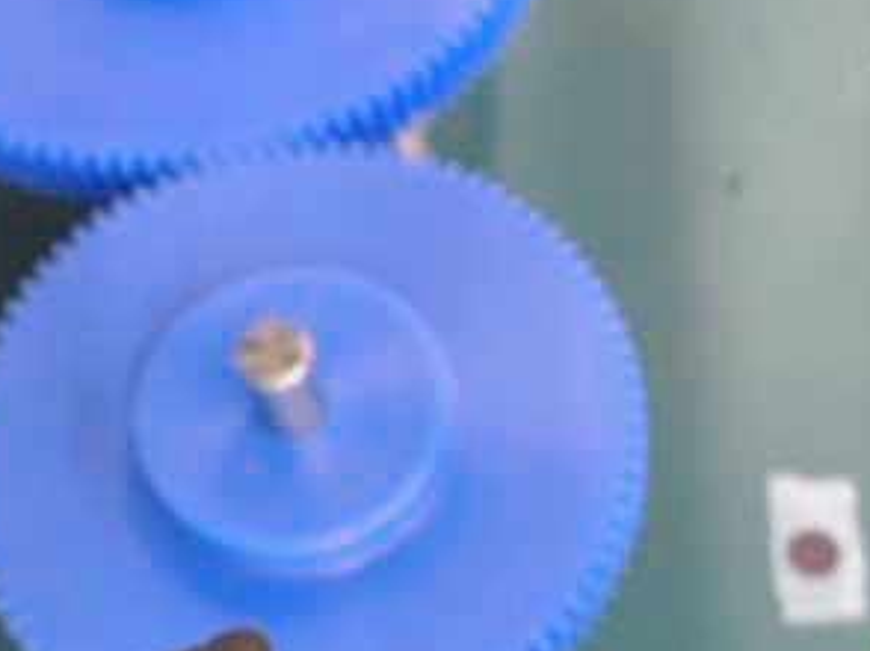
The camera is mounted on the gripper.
The real-world width of the white tag at pixel (821, 563) is close to 0.7 inches.
Straight-line distance, the larger blue gear at pixel (96, 51) to the white tag at pixel (821, 563): 6.9 inches.
